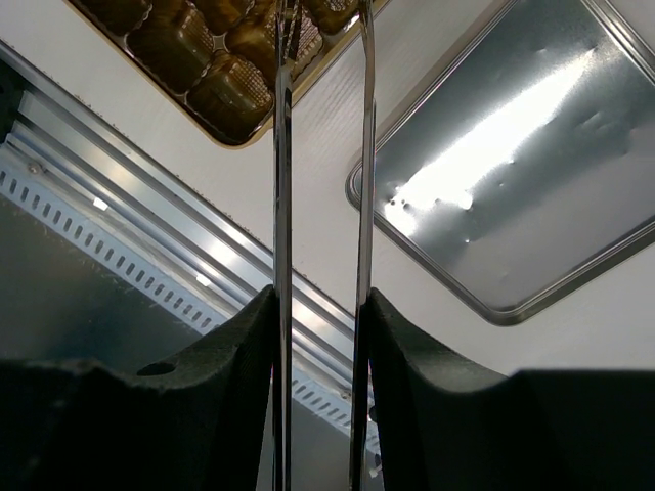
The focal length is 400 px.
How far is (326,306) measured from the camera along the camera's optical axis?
1.179 ft

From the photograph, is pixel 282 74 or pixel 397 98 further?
pixel 397 98

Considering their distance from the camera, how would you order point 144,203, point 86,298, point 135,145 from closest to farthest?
point 135,145
point 144,203
point 86,298

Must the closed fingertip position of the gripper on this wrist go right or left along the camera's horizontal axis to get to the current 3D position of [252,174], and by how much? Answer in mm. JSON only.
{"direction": "left", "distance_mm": 56}

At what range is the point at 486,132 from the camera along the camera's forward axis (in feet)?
0.86

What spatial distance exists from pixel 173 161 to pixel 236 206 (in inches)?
2.36

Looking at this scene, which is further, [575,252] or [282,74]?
[575,252]

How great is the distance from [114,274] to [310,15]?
302 millimetres

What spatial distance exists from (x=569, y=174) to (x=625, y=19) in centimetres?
9.0

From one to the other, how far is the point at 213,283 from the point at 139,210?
9.0cm

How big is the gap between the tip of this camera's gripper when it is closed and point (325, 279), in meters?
0.20

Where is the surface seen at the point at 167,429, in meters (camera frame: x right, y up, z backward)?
(-0.020, -0.023, -0.050)

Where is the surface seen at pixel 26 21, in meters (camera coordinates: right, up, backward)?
(-0.214, 0.157, -0.280)

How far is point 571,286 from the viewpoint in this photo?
30.8 cm

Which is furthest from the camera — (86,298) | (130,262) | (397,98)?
(86,298)

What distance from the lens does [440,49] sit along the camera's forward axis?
0.802ft

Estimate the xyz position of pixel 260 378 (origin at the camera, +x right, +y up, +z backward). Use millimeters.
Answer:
(-18, -35, -104)

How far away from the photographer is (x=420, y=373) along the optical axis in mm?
73

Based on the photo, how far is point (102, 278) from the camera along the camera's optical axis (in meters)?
0.39

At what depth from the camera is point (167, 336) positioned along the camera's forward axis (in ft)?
1.36

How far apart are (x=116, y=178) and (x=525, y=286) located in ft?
1.13

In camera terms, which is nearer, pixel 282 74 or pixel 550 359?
pixel 282 74

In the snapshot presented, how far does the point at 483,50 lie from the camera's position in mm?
240

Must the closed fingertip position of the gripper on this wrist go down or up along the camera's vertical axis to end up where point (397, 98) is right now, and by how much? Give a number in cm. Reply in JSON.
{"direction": "up", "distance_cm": 11.4}

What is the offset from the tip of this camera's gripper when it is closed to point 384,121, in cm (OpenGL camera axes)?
(4.0, 10.2, -12.2)

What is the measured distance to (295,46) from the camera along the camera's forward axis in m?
0.23

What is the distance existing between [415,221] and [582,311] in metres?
0.15
